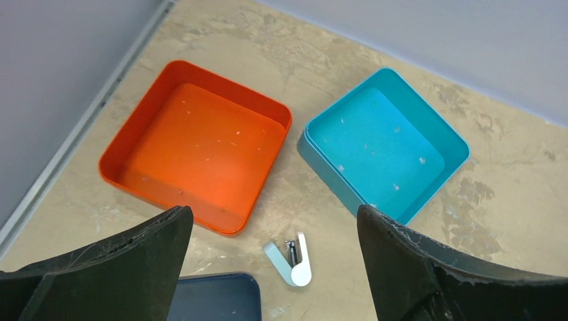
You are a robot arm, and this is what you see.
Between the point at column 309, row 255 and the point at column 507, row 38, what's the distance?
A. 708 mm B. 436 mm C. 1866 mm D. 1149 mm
B
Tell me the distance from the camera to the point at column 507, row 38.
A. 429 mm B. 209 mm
A
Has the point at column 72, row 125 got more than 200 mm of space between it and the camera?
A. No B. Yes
B
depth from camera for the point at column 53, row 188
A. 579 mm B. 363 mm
B
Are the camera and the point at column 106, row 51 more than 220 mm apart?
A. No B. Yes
B
